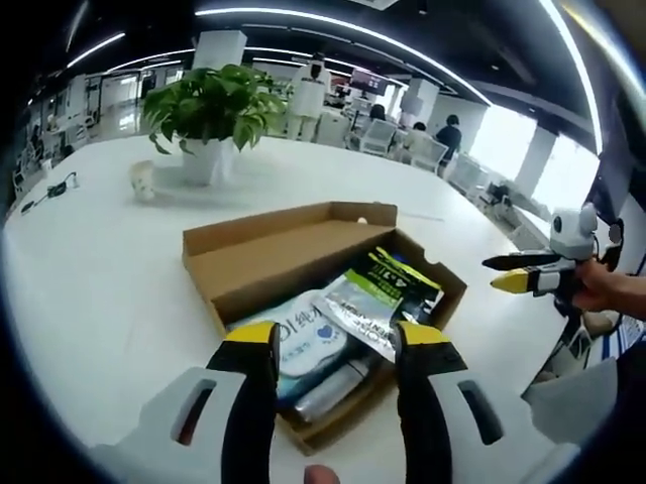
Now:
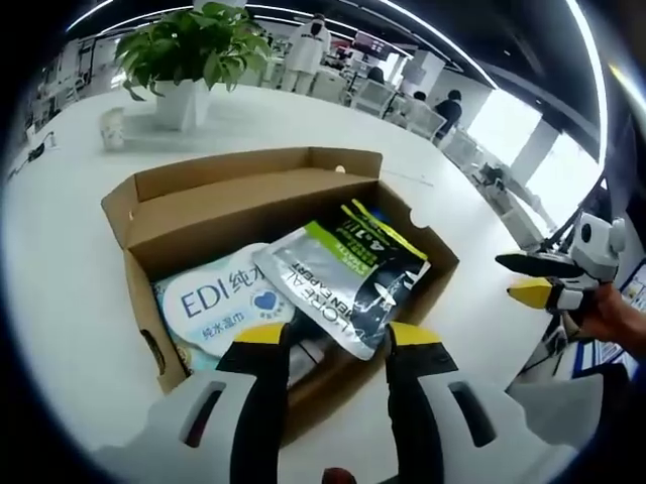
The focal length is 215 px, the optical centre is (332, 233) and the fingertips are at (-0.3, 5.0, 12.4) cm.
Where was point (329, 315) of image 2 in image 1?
[372, 337]
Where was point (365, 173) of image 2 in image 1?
[384, 223]
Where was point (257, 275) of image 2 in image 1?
[316, 314]
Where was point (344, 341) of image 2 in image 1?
[386, 354]
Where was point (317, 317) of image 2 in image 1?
[364, 339]
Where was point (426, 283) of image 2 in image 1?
[441, 308]
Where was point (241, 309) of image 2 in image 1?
[308, 339]
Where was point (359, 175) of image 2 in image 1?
[380, 225]
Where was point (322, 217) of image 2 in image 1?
[356, 265]
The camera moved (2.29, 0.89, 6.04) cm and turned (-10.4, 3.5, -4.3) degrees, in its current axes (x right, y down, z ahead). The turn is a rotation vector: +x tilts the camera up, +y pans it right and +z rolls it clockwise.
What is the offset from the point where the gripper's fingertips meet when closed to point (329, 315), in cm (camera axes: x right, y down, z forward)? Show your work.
Same point in image 1: (372, 337)
Lens distortion: too large to triangulate
Estimated depth ≈ 14.7 cm
Right of the camera ≈ -0.2 cm
Down from the camera ≈ 5.9 cm
Offset = (right, down, depth) − fingertips = (-0.2, 5.9, 14.7) − (-0.3, 5.0, 12.4) = (0.1, 0.9, 2.3) cm
Between the fingers? no
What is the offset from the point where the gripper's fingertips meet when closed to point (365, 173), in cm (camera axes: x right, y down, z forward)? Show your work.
Same point in image 1: (384, 223)
Lens distortion: too large to triangulate
Estimated depth ≈ 29.5 cm
Right of the camera ≈ 4.8 cm
Down from the camera ≈ -8.5 cm
Offset = (right, down, depth) − fingertips = (4.8, -8.5, 29.5) − (-0.3, 5.0, 12.4) = (5.1, -13.5, 17.1) cm
Between the fingers? no
